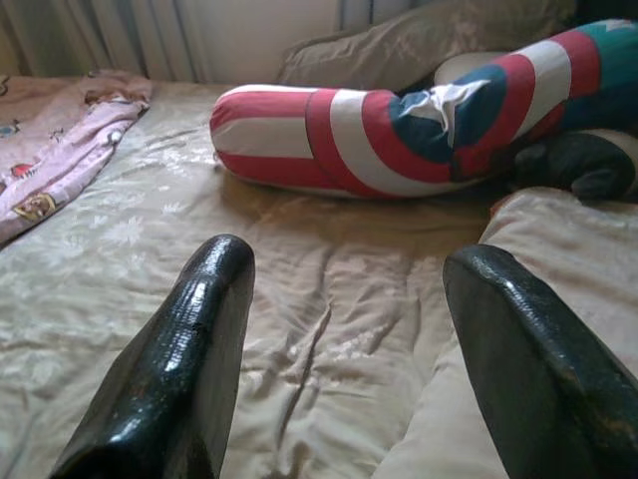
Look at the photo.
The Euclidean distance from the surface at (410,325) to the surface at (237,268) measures 53.6 cm.
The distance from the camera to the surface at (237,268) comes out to 8.8 cm.
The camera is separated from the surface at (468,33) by 114.4 cm.
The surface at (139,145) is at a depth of 107.5 cm.
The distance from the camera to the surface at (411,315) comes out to 60.5 cm.
